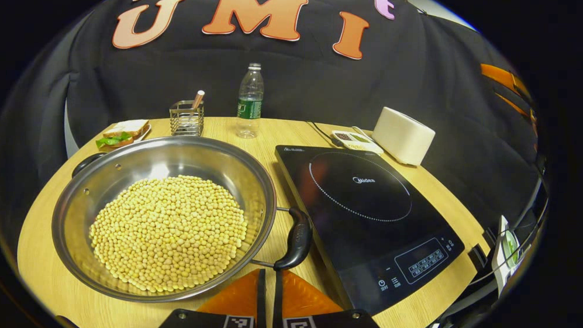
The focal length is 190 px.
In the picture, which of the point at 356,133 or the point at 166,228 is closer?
the point at 166,228

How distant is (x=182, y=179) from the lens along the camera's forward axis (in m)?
0.26

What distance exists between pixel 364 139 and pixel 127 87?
37.41 inches

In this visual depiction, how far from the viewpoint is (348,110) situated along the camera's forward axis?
31.48 inches

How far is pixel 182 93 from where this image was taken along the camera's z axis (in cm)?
58.7

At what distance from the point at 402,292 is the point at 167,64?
35.44 inches

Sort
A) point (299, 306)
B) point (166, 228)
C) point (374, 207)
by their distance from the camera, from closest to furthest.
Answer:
point (299, 306), point (166, 228), point (374, 207)

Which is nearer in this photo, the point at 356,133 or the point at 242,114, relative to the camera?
the point at 242,114

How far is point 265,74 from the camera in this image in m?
0.63

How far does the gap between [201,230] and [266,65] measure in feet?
2.18

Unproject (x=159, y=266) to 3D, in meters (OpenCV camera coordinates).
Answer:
(-0.135, 0.119, 0.129)

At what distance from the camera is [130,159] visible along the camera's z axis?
0.722 ft

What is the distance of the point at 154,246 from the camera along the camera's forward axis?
0.486 ft

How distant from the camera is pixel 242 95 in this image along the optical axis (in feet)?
1.42

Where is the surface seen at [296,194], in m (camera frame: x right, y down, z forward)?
(0.007, 0.046, 0.248)

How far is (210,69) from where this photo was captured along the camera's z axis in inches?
22.29

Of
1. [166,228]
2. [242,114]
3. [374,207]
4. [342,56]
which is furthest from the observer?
[342,56]

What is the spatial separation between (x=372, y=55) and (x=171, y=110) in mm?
809

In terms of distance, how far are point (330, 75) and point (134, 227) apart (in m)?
0.81

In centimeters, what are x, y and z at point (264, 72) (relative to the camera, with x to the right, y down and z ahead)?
(-8.8, -39.4, 62.5)

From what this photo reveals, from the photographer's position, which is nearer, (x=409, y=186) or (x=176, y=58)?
(x=409, y=186)

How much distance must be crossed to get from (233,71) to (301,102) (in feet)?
0.99

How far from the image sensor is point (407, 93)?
2.556 ft
